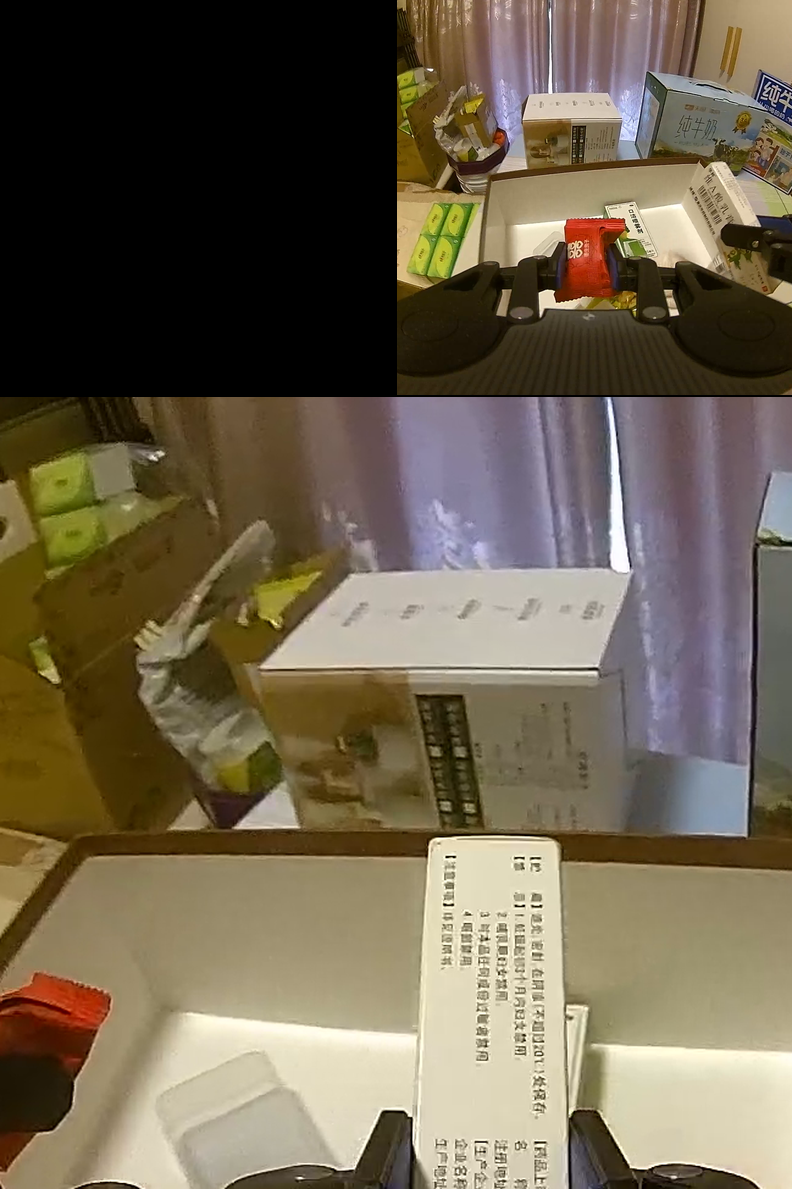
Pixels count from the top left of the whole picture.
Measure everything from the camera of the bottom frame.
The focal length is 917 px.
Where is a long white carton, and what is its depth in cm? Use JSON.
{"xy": [491, 1047], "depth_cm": 14.1}
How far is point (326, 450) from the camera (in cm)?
144.3
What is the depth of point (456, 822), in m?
0.49
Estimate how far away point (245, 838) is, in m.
0.37
